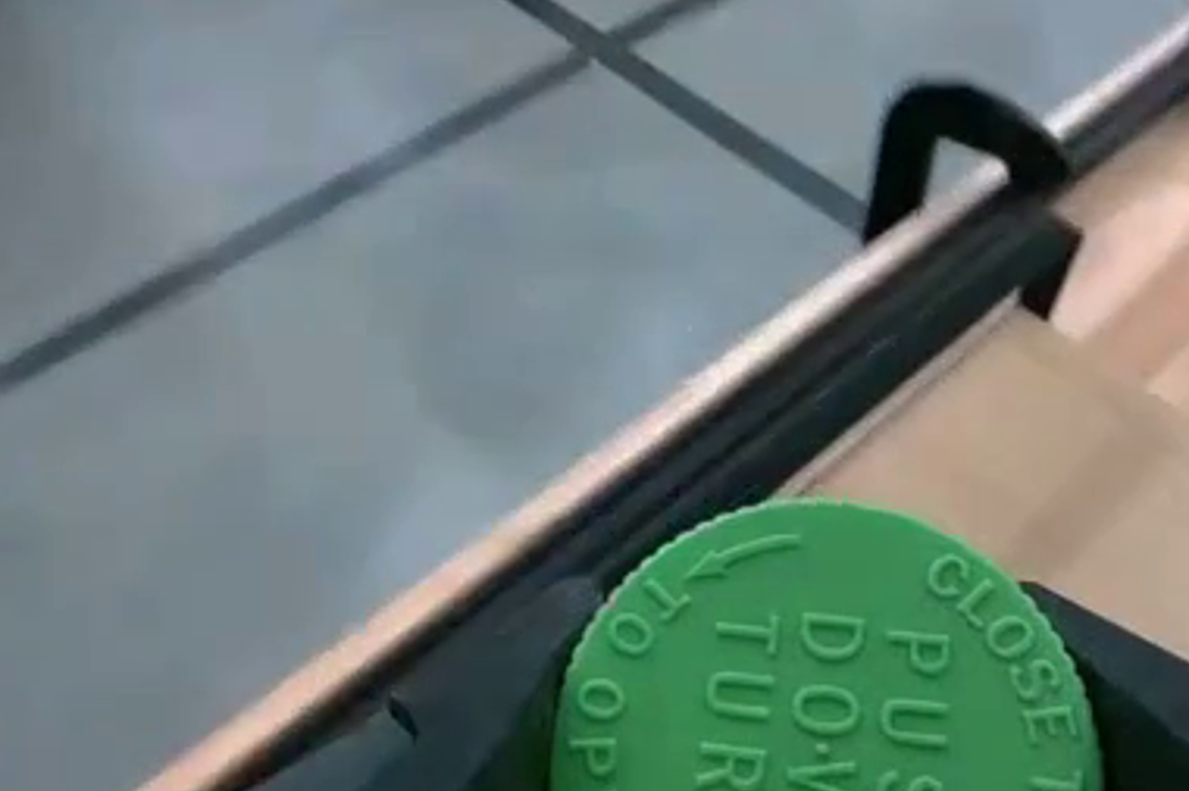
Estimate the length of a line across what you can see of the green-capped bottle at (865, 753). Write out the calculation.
Physical size ≈ 4.2 cm
Endpoints: (552, 753), (1102, 753)
Size in the image = 1102 - 552 = 550 px
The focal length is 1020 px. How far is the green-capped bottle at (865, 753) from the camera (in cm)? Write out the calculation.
Distance from the camera = focal length · physical size / size in the image = 1020 · 4.2 / 550 = 7.8 cm
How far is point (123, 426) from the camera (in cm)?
139.6
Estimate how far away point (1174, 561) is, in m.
0.223
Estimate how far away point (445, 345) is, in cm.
148.2
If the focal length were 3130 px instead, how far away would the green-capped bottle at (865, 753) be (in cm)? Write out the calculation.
Distance from the camera = focal length · physical size / size in the image = 3130 · 4.2 / 550 = 23.9 cm
